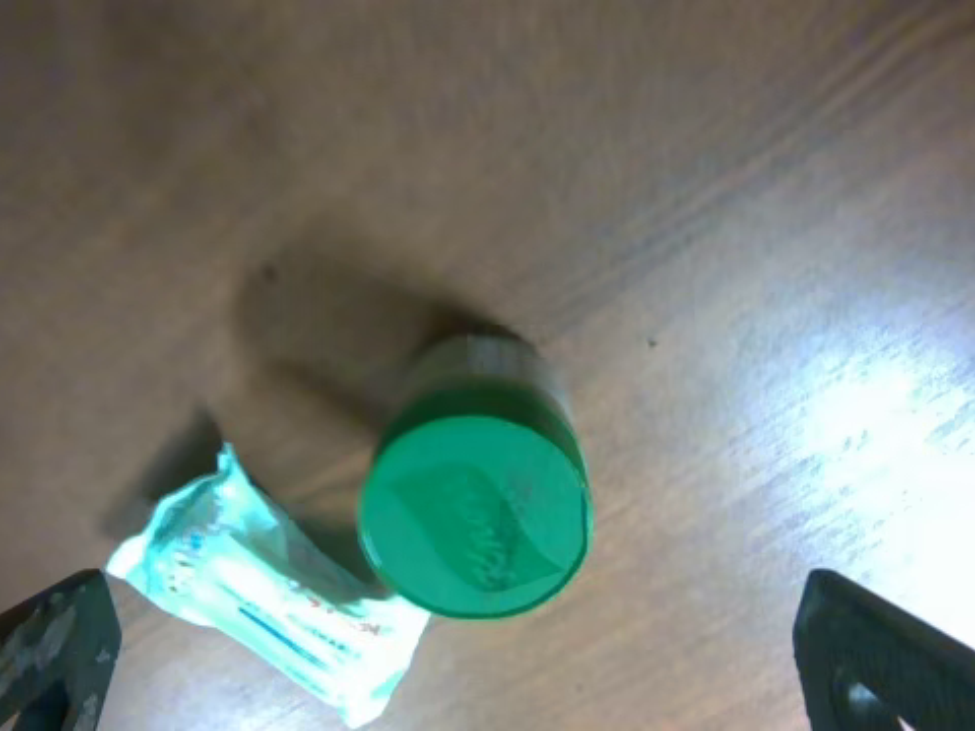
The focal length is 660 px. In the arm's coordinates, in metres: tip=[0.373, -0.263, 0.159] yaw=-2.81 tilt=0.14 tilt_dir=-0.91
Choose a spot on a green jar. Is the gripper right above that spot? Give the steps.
Green jar: at (474, 504)
Going straight down, the gripper lands at: (478, 393)
Error right in the picture ≈ 0.000 m
Error up in the picture ≈ -0.028 m
Picture right, in the arm's axes = (cos(yaw), sin(yaw)) = (cos(-2.81), sin(-2.81)) = (-0.946, -0.326)
Picture up, in the arm's axes = (-sin(yaw), cos(yaw)) = (0.326, -0.946)
Move = error right · picture right + error up · picture up = 0.000 · (-0.946, -0.326) + (-0.028) · (0.326, -0.946) = (-0.009, 0.026) m
New position = tip + move = (0.373, -0.263) + (-0.009, 0.026) = (0.364, -0.237) m
Length of the move = √((-0.009)² + 0.026²) = 0.028 m
Lined up (within 0.02 m)? 0.028 ≥ 0.02, so no
